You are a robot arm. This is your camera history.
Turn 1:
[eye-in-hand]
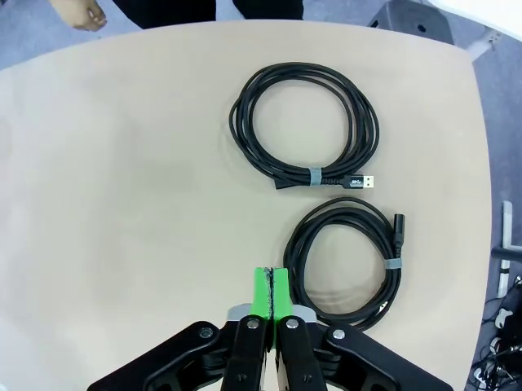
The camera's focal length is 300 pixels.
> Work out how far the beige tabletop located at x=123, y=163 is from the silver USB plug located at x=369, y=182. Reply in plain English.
~28.5 cm
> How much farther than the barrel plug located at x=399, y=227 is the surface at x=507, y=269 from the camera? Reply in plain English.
Depth difference is 93.0 cm.
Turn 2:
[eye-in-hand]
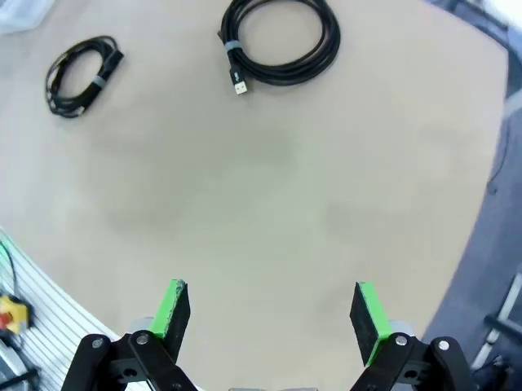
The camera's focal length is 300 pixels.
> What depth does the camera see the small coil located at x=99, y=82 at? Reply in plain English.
35.0 cm from the camera.
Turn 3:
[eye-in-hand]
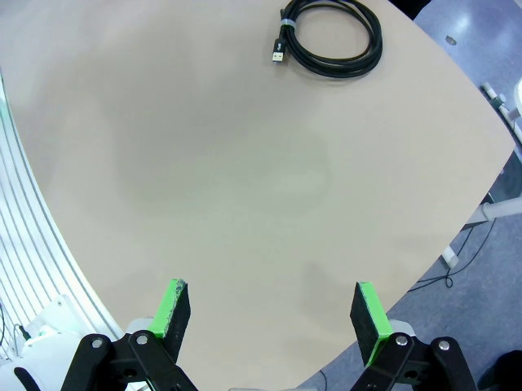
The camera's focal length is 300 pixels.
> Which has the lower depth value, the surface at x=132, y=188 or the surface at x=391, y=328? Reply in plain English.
The surface at x=391, y=328.
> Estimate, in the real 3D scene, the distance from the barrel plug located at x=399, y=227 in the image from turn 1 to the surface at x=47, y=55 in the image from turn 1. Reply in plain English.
57.0 cm or so.
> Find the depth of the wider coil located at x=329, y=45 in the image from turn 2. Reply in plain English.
30.3 cm from the camera.
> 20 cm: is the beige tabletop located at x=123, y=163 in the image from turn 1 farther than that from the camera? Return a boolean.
True
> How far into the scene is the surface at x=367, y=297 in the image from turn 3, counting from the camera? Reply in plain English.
The camera is 11.8 cm from the surface at x=367, y=297 in the image from turn 3.
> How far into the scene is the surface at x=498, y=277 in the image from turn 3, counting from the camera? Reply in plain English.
The depth is 117.3 cm.
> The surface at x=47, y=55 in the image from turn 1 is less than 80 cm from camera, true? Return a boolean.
True
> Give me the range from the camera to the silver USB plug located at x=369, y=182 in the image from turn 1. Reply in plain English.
Its depth is about 30.5 cm.
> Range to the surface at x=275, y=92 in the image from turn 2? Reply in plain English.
It's roughly 32.5 cm from the lens.
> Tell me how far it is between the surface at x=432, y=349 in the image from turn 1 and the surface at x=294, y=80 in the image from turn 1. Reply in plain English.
Straight line: 37.7 cm.
